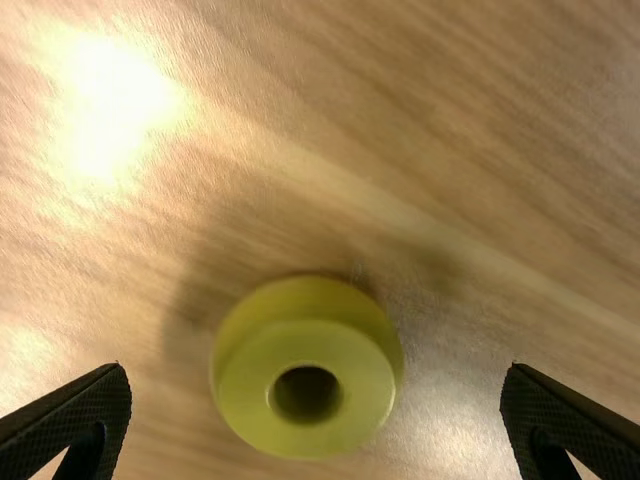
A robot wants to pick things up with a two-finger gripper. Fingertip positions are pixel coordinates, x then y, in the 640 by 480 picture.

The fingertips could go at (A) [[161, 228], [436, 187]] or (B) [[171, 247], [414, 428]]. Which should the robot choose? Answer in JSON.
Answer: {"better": "B", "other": "misses"}

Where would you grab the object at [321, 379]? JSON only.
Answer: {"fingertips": [[177, 352], [434, 343]]}

